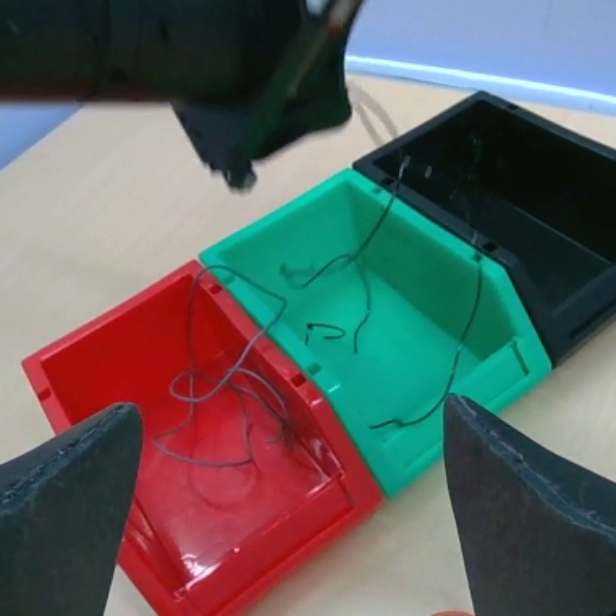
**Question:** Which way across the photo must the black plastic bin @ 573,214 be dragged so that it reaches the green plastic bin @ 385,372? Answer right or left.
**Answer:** Left.

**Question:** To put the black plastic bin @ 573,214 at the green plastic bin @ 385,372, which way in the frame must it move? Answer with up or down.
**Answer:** Down.

